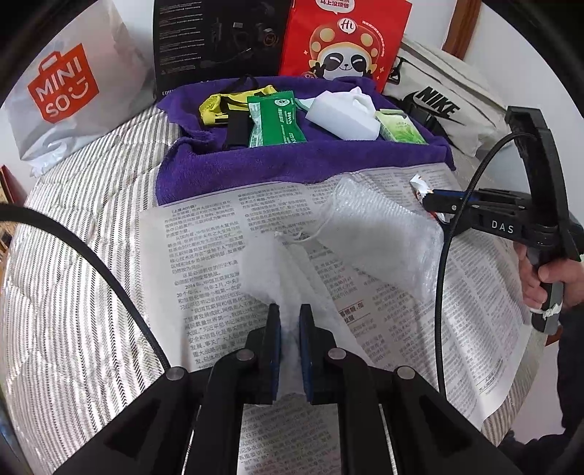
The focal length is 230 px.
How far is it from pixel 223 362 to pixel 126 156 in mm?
242

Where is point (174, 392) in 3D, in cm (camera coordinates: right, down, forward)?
(-3.7, 4.5, 5.5)

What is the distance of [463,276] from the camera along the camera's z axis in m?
0.16

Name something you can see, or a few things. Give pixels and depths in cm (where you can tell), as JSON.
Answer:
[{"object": "clear mesh drawstring pouch", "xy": [380, 241]}, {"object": "red panda bag", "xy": [347, 40]}, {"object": "newspaper", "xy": [204, 249], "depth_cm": 13.6}, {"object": "black box", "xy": [218, 40]}, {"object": "white Miniso bag", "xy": [69, 84]}, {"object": "green wipes packet", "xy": [275, 121], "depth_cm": 19.0}]

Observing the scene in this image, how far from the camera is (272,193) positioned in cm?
17.0

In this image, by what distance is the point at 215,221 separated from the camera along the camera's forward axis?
14.8 cm

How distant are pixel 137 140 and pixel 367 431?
0.32 meters

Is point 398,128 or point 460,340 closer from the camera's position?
point 460,340

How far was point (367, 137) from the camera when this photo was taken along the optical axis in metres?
0.21

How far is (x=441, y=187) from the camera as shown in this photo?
0.23 metres

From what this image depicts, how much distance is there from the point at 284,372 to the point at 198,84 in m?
0.33

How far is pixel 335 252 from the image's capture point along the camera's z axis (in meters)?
0.15

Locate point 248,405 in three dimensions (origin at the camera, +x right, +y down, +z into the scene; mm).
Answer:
(-21, 78, 95)

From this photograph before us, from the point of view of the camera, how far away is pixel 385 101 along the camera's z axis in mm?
294

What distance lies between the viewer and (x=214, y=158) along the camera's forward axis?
0.14 meters

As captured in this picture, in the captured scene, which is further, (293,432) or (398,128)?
(398,128)

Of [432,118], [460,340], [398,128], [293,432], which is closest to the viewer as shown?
[293,432]

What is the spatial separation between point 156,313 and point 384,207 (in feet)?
0.63
